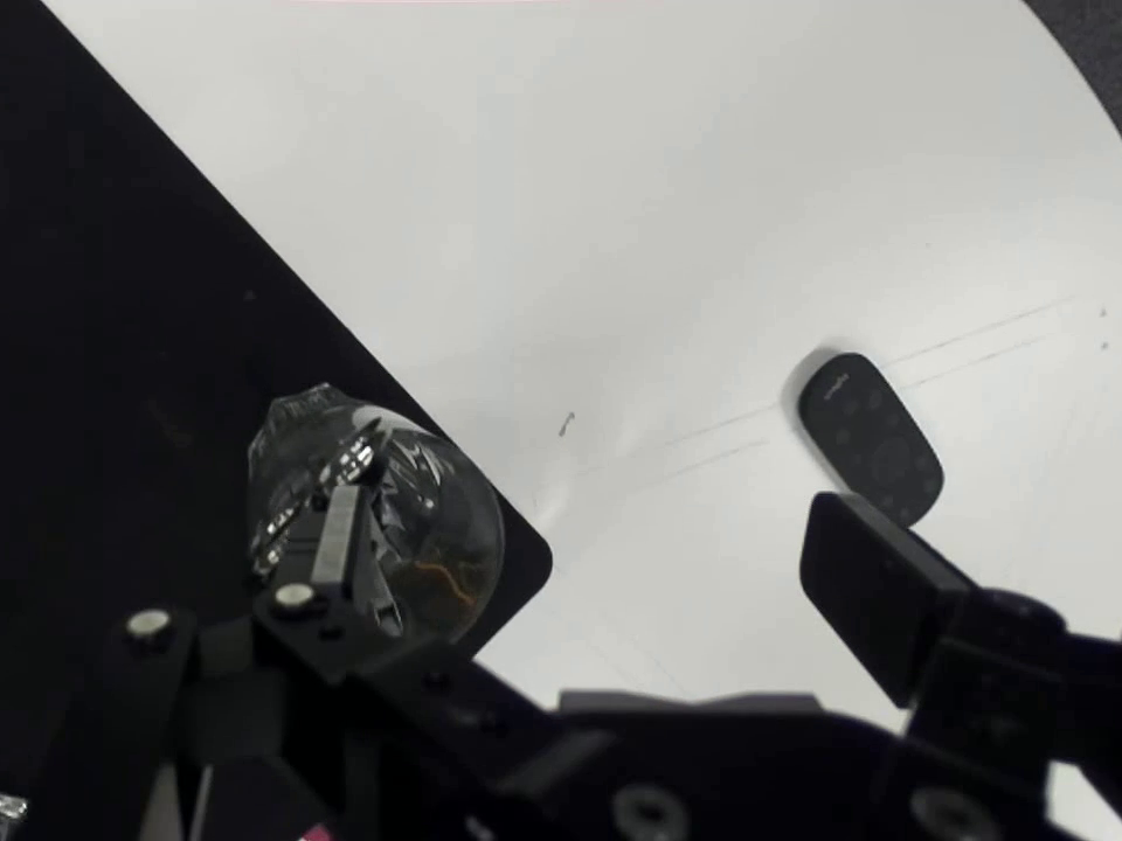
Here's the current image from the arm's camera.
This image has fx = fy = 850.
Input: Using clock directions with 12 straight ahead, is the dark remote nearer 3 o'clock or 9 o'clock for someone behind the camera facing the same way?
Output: 3 o'clock.
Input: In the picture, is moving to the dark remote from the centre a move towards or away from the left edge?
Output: Away from.
